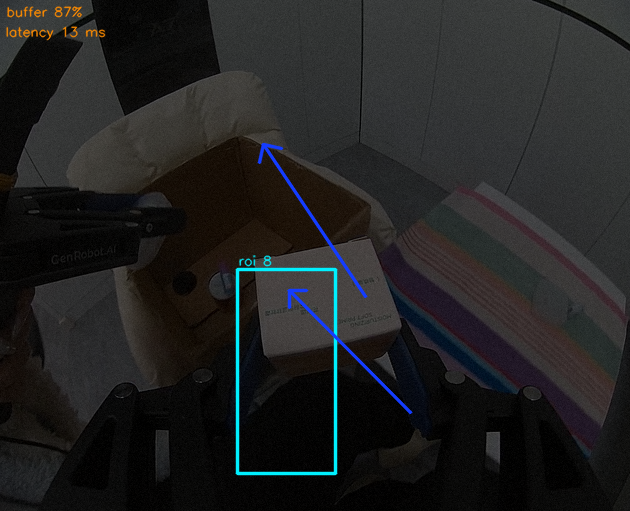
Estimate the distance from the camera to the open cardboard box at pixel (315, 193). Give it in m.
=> Its depth is about 0.404 m.
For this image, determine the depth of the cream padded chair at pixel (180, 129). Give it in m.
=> It's about 0.528 m away.
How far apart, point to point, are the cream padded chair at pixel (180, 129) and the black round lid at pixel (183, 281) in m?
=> Around 0.338 m.
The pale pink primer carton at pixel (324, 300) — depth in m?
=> Approximately 0.101 m.
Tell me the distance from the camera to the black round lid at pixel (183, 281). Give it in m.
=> About 0.517 m from the camera.
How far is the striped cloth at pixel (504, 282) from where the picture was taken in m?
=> 0.439 m from the camera.
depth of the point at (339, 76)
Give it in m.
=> Its depth is about 1.160 m.
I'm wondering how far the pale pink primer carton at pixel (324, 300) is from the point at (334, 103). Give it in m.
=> I get 1.406 m.
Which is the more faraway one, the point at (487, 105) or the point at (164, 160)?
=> The point at (487, 105) lies farther out.
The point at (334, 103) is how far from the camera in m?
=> 1.262 m.
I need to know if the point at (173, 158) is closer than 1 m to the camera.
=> Yes
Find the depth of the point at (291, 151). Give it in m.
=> That's 1.295 m.
